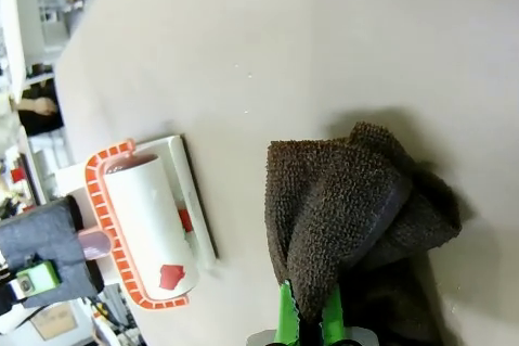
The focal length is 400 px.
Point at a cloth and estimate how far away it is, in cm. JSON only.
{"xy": [351, 216], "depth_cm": 11.8}
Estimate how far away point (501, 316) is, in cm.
13.5
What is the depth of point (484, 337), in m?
0.144
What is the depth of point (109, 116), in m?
0.397
